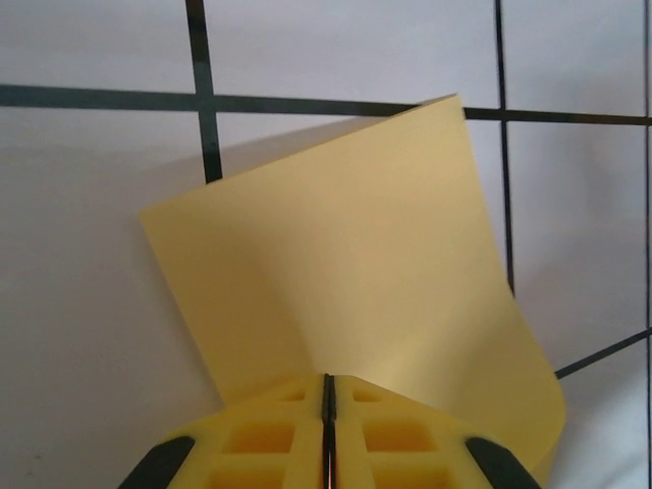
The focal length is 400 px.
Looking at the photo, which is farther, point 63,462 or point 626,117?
point 626,117

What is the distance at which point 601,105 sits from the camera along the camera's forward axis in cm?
16.4

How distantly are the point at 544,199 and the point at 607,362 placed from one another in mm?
86

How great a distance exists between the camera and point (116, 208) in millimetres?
81

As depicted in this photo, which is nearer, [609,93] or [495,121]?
[495,121]

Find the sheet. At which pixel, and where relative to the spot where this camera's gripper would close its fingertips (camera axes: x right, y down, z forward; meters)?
(346, 265), offset (0.005, -0.029, 0.014)

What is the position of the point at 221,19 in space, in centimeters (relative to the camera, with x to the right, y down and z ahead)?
(-2.3, -5.1, 8.9)

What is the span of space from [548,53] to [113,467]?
0.600ft

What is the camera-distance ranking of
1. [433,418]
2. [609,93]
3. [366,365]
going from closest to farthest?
[433,418]
[366,365]
[609,93]

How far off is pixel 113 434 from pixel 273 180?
0.213ft

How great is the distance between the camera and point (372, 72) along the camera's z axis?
0.359 feet

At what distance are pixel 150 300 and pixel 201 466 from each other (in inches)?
1.56

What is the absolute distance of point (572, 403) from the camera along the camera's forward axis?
16.4 centimetres

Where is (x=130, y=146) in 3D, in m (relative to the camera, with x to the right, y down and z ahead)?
(-0.040, -0.021, 0.082)

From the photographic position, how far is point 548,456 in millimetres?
158

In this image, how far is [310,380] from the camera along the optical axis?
0.283 feet

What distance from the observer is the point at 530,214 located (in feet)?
0.477

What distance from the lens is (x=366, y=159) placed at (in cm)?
11.0
